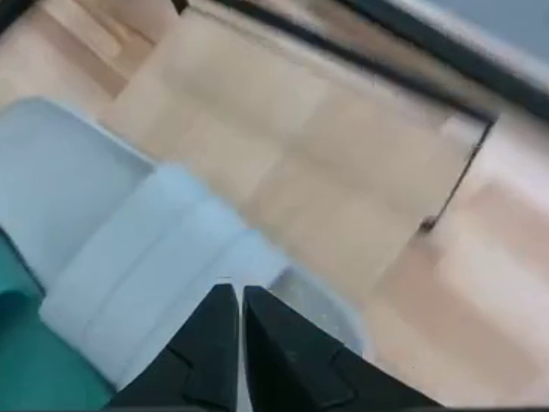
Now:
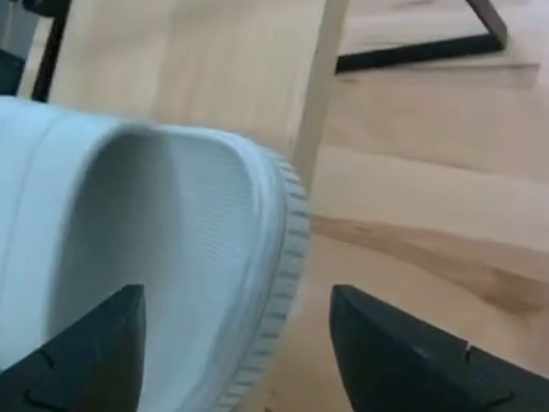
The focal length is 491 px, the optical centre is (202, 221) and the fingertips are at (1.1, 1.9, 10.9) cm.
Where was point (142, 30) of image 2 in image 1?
[254, 126]
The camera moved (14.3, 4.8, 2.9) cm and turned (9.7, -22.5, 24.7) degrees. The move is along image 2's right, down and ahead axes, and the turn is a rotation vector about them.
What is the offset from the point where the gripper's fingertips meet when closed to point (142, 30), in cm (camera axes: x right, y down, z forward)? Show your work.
Same point in image 1: (254, 126)
Lens distortion: small
Without the rotation = (254, 126) rotated by (-9.7, 22.5, -24.7) degrees = (426, 145)
Shift in x = 426 - 142 = 284 px
Pixels from centre = 426 - 202 = 224 px
Depth = (focal length * move right - pixels from centre * move ahead) / shift = (491 * 14.3 - 224 * 2.9) / 284 = (7021.3 - 649.6) / 284 = 6371.7 / 284 = 22.4 cm
Right of the camera = (x - centre x) * depth / focal length = (142 - 202) * 22.4 / 491 = -2.7 cm
Down from the camera = (y - centre y) * depth / focal length = (30 - 221) * 22.4 / 491 = -8.7 cm
Offset = (right, down, depth) - fingertips = (-2.7, -8.7, 22.4) - (1.1, 1.9, 10.9) = (-3.8, -10.6, 11.5) cm
Would closing now pinch that exact spot? no
